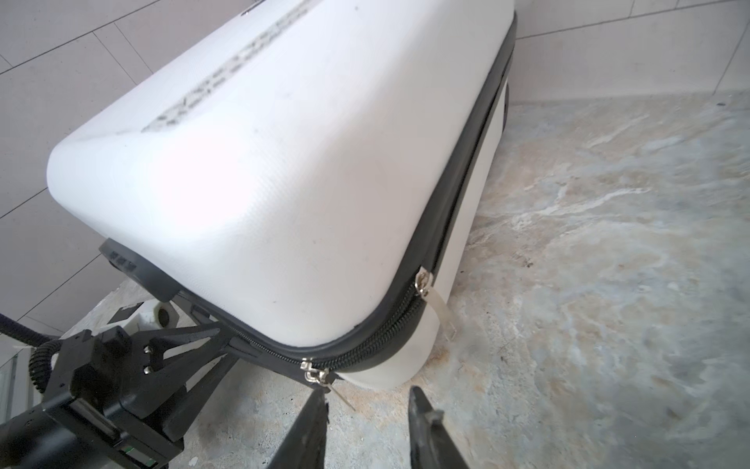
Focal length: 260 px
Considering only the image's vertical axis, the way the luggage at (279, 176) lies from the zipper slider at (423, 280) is up.
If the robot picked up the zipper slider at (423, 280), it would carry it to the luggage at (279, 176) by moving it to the left in the frame.
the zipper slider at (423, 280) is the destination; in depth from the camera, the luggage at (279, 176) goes farther
